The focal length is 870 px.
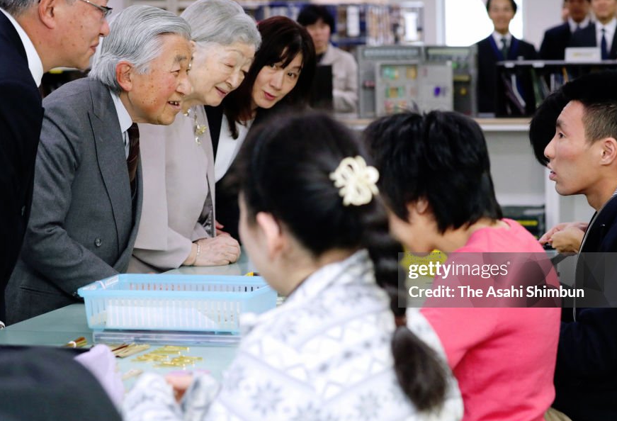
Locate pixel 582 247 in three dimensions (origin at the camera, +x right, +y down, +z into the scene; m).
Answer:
(0.68, 0.09, 2.14)

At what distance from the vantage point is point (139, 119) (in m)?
2.48

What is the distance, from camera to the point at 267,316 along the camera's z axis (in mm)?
1112

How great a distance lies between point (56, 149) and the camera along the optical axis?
223 cm

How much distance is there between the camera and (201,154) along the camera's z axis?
2.84 m

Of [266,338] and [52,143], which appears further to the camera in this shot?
[52,143]

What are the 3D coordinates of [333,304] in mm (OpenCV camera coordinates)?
(31, 118, 1098)

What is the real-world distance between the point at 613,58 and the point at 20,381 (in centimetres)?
754

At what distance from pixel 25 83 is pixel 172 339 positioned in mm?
632

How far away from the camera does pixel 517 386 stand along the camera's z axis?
1.51 m

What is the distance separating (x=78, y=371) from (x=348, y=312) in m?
0.33

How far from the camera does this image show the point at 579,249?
2247mm

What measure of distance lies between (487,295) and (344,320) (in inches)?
19.6

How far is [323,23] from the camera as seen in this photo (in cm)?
710

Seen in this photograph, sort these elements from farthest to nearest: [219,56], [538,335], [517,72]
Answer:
[517,72] → [219,56] → [538,335]

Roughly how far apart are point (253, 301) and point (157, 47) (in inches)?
34.2

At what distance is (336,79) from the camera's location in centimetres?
739

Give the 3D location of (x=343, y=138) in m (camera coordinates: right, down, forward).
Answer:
(0.05, -0.10, 1.15)

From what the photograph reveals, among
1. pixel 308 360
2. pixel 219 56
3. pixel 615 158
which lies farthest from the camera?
pixel 219 56

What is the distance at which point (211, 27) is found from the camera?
2.83 metres

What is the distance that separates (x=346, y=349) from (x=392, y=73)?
5.52 metres

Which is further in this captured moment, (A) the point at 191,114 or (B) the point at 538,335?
(A) the point at 191,114

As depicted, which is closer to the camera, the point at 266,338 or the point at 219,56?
the point at 266,338
